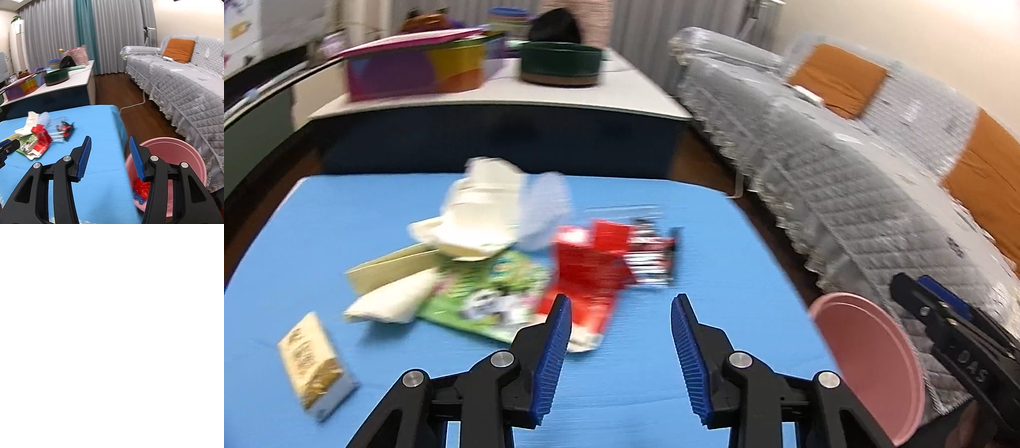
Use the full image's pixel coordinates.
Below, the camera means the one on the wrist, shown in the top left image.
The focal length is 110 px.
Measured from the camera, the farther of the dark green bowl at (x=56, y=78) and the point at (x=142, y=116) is the point at (x=142, y=116).
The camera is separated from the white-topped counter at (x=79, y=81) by 451 millimetres.
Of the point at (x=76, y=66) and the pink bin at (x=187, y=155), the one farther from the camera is the point at (x=76, y=66).
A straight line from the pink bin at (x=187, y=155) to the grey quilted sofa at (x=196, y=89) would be 331 millimetres long.
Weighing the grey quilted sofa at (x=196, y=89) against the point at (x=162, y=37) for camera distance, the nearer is the grey quilted sofa at (x=196, y=89).
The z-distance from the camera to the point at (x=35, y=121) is 335 millimetres.
